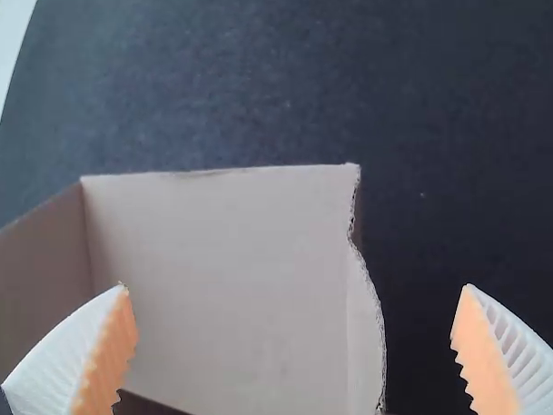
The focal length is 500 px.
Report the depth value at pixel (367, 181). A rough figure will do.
0.31m
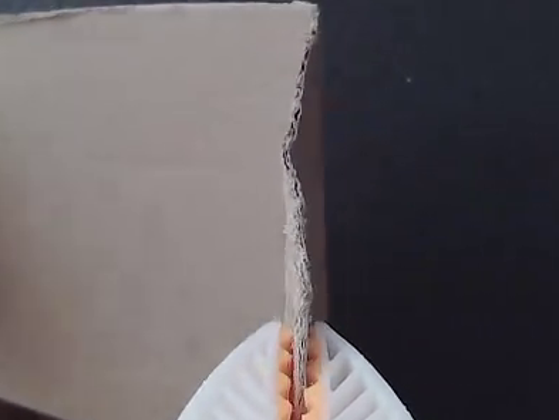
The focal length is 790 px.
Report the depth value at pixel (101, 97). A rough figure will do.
0.20m
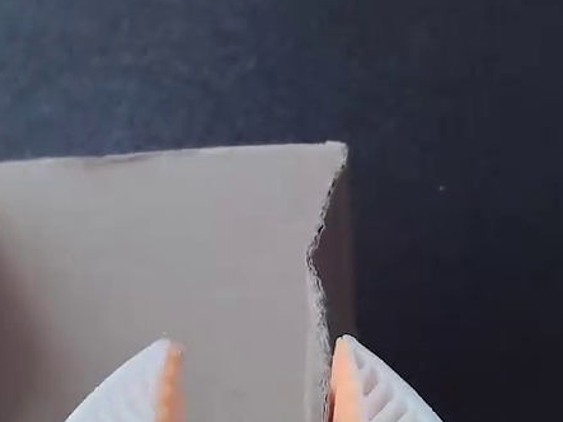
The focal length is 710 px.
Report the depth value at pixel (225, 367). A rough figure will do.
0.20m
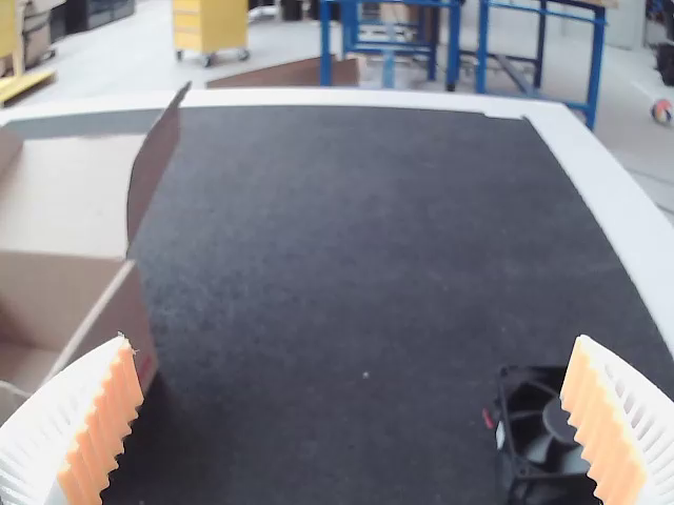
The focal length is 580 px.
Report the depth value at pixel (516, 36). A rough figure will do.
5.09m
